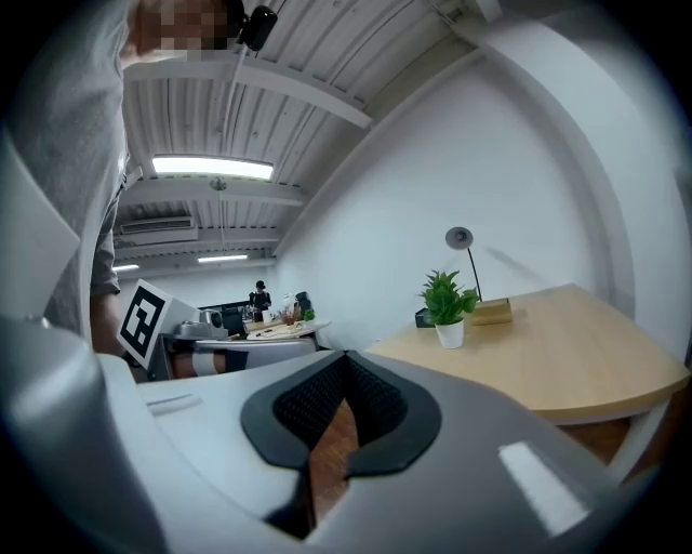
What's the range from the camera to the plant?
1.6 feet

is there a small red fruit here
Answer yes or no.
no

